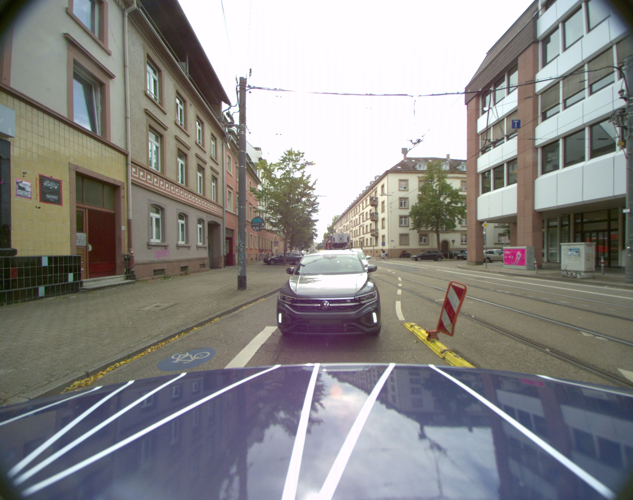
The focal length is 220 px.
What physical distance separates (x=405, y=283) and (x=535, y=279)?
7678 mm

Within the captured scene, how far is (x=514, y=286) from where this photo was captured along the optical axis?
938cm

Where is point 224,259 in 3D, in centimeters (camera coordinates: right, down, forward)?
(-784, 58, 1865)

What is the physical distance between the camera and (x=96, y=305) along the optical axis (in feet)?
20.2

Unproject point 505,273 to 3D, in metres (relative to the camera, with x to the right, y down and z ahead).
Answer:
(11.78, 1.31, 13.93)

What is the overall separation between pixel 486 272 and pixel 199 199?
19882mm

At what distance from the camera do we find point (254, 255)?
28770 millimetres

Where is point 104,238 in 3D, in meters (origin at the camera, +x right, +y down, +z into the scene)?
(-7.64, -0.49, 7.95)

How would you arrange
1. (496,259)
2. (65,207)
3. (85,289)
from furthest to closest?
(496,259) > (85,289) > (65,207)

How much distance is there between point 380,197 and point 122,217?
135 ft

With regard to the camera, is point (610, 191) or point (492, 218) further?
point (492, 218)

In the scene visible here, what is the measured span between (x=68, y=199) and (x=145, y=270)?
381 centimetres

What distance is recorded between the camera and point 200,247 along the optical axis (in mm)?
14455

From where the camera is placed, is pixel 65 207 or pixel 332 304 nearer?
pixel 332 304

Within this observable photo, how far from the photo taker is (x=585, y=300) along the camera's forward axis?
7.01 m

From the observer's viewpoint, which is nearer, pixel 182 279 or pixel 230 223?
pixel 182 279

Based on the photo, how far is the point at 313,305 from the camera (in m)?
3.36

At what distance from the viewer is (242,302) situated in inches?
279

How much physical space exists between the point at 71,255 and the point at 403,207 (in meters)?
39.7

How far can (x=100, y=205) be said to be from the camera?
25.8 ft

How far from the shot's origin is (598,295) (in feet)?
25.1

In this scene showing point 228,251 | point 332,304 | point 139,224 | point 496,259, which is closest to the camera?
point 332,304

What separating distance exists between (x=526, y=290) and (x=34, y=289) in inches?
610
